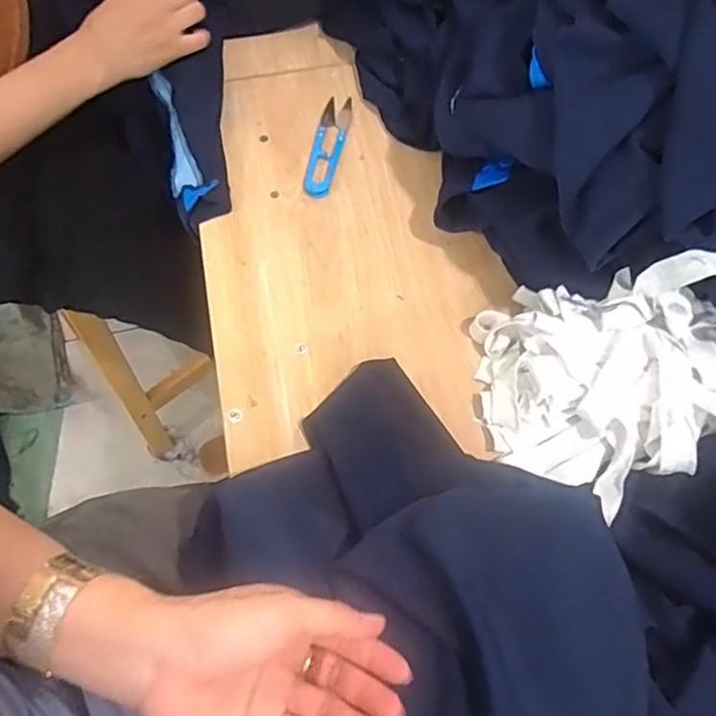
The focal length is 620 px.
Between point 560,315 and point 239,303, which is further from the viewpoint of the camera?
point 239,303

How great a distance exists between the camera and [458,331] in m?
0.523

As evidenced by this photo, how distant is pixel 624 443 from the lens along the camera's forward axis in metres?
0.450

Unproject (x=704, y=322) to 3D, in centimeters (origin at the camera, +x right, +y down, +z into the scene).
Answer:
(26.7, -2.9, 48.1)

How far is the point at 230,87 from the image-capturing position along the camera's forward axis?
1.989 ft

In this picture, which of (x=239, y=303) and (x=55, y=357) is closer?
(x=239, y=303)

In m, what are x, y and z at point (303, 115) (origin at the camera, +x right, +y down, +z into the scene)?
(-0.053, -0.238, 0.595)

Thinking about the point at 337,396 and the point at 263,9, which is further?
the point at 263,9

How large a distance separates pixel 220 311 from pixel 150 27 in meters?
0.273

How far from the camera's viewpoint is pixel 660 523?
1.463 feet

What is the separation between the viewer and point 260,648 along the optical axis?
30.8 cm

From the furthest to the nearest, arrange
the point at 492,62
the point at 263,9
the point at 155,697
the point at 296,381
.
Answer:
the point at 263,9 > the point at 296,381 > the point at 492,62 > the point at 155,697

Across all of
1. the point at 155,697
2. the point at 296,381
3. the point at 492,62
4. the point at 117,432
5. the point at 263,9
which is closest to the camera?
the point at 155,697

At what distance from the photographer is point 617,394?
445mm

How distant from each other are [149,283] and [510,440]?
1.386 ft

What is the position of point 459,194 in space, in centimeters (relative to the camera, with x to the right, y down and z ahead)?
(8.2, -13.4, 49.7)

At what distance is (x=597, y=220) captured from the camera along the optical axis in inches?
15.83

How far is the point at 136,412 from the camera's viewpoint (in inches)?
43.57

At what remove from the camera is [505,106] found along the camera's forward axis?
1.418 feet

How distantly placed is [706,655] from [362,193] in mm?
430

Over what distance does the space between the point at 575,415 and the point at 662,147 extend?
0.198 meters

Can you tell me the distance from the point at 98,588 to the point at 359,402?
0.235 m

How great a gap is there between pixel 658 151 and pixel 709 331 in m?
0.186
